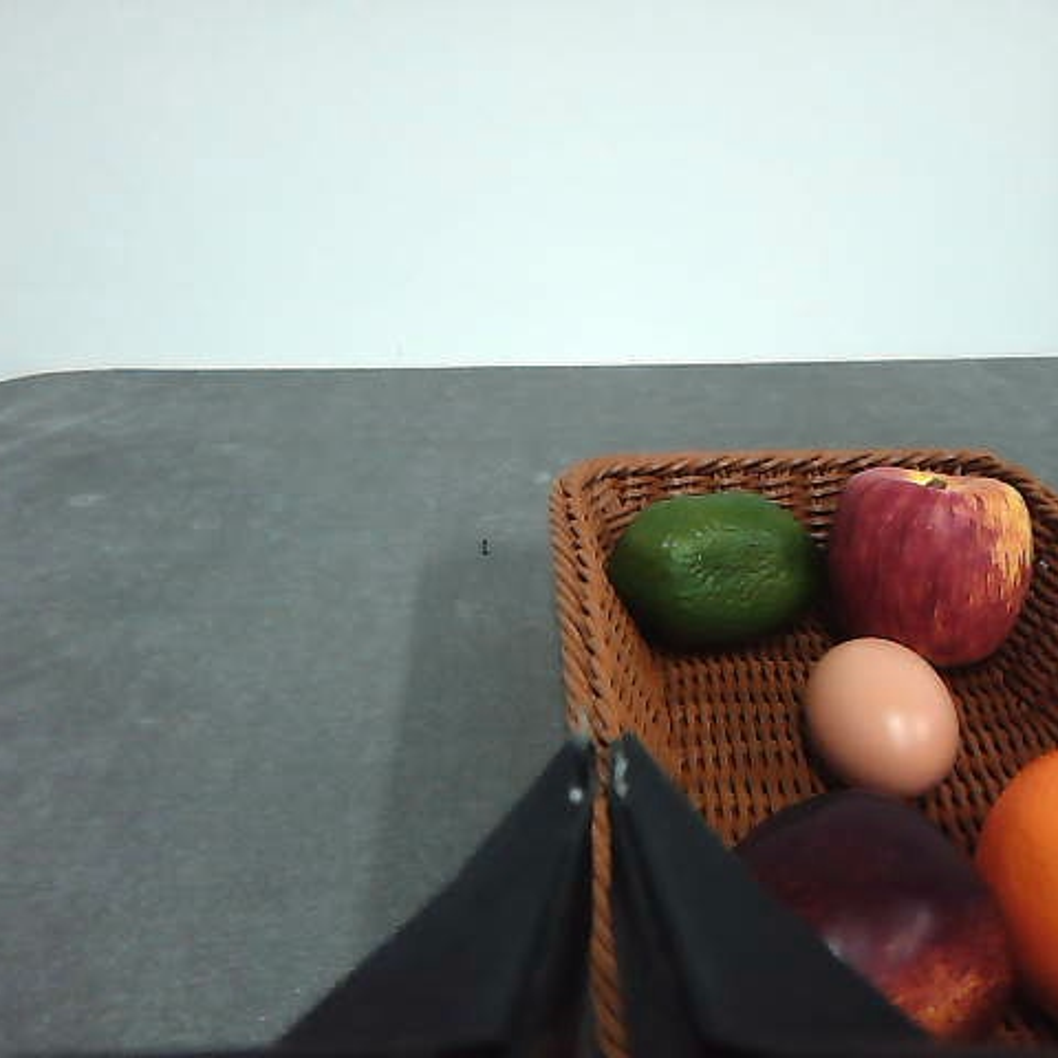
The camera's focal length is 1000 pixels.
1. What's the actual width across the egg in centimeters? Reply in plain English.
Somewhere near 5.1 cm.
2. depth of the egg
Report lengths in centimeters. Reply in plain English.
That's 29.5 cm.
